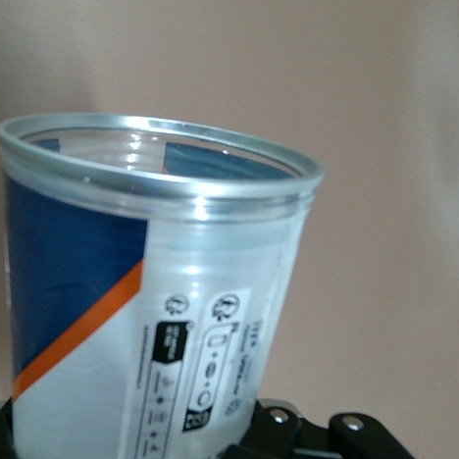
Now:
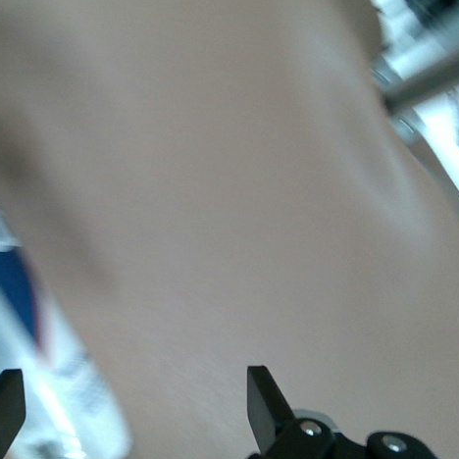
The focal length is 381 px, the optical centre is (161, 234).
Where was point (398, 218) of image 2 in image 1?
[452, 245]
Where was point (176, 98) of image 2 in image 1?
[284, 36]
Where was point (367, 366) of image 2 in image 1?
[368, 378]
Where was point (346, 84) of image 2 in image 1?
[457, 89]
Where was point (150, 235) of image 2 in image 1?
hidden
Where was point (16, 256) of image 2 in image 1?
moved
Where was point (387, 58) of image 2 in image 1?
out of view
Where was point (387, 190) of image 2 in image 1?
[453, 214]
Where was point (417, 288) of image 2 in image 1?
[442, 320]
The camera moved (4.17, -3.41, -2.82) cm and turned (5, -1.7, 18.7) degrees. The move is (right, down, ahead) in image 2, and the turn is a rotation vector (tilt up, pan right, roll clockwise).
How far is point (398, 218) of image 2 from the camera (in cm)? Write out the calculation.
In image 1: (452, 245)
Lens distortion: small
With the camera's turn undone = (452, 245) rotated by (-5, 1.7, -18.7) degrees = (462, 181)
Disparity in x = 462 - 398 = 64 px
Pixels from centre = 462 - 161 = 301 px
Depth = (focal length * move right - pixels from centre * move ahead) / disparity = (381 * 4.17 - 301 * (-2.82)) / 64 = (1588.77 - (-848.82)) / 64 = 2437.59 / 64 = 38.1 cm
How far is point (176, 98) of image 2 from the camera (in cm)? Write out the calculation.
In image 1: (284, 36)
Lens distortion: small
With the camera's turn undone = (284, 36) rotated by (-5, 1.7, -18.7) degrees = (228, 46)
Disparity in x = 228 - 176 = 52 px
Pixels from centre = 228 - 161 = 67 px
Depth = (focal length * move right - pixels from centre * move ahead) / disparity = (381 * 4.17 - 67 * (-2.82)) / 52 = (1588.77 - (-188.94)) / 52 = 1777.71 / 52 = 34.2 cm
